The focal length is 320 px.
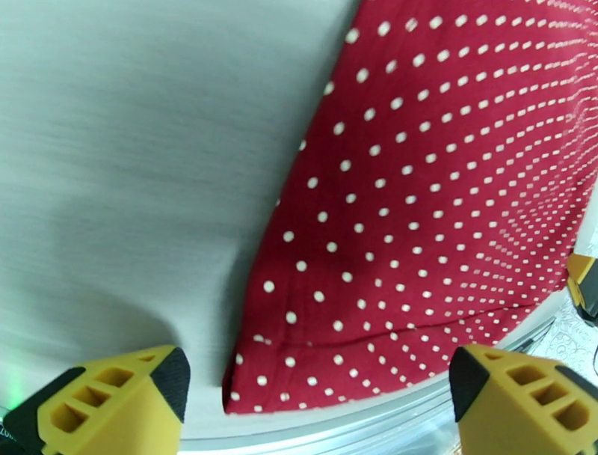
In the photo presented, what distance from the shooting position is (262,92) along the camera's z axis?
0.253ft

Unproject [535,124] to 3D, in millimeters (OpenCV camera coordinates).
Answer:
(109, -47, 114)

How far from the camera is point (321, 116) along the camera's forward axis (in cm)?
8.4

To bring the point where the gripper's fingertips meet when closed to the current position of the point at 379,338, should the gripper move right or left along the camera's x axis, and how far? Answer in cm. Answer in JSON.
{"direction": "right", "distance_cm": 3.2}

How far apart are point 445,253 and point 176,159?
0.380 feet

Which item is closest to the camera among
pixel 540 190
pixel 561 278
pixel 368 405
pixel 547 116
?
pixel 547 116

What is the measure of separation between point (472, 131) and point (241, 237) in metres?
0.091

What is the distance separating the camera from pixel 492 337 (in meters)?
0.198

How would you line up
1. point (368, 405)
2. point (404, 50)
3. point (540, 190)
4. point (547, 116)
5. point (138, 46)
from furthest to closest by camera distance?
point (368, 405) > point (540, 190) > point (547, 116) > point (404, 50) > point (138, 46)

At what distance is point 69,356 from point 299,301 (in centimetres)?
9.0

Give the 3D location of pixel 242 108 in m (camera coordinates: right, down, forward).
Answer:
(-0.017, -0.029, 0.076)

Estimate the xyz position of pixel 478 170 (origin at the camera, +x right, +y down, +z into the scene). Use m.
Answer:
(0.070, -0.021, 0.113)

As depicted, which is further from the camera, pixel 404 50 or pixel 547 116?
pixel 547 116

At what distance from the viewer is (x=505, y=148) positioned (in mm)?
113

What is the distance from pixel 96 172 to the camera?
64 millimetres

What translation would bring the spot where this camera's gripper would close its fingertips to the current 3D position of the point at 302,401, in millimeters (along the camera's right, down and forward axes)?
(-5, 35, 39)

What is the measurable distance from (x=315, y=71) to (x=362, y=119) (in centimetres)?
1.9

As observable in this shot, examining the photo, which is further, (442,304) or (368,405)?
(368,405)

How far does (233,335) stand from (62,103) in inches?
3.67

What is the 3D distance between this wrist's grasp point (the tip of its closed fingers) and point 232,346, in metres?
0.035

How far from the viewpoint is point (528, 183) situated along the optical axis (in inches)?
5.28

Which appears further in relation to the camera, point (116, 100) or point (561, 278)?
point (561, 278)

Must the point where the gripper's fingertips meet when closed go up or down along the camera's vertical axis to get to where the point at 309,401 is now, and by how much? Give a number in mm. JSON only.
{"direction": "down", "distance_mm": 36}

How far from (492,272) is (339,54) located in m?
0.154

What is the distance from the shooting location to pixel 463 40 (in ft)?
0.266

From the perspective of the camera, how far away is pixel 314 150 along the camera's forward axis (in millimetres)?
87

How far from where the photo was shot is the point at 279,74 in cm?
7.7
